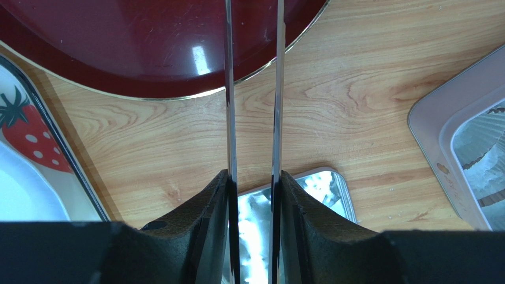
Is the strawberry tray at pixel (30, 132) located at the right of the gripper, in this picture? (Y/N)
N
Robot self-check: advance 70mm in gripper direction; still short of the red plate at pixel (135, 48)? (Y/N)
Y
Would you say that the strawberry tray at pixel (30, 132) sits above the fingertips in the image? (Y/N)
Y.
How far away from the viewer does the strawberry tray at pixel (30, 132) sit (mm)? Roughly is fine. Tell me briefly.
It's about 233mm away.
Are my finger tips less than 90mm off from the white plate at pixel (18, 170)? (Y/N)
N
